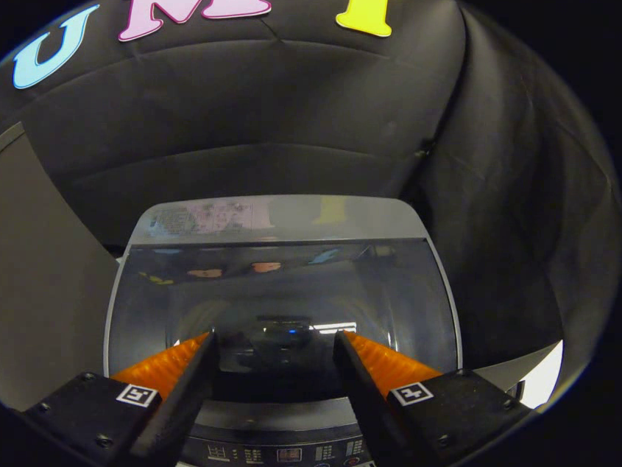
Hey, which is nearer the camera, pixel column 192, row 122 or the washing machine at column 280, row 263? the washing machine at column 280, row 263
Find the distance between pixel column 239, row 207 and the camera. about 253 mm
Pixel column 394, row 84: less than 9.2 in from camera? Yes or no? no
